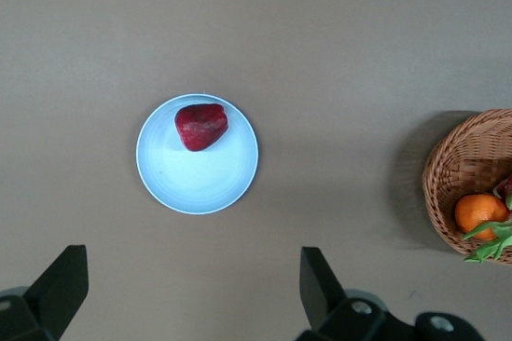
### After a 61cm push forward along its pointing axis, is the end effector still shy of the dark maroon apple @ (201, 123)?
no

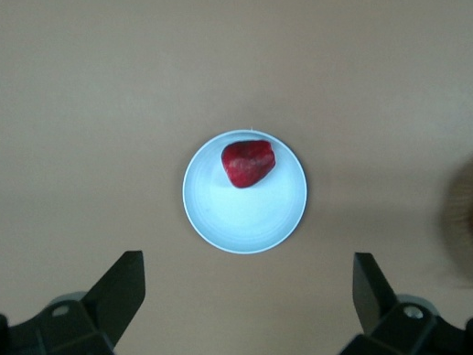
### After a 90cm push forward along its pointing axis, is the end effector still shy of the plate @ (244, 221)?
no

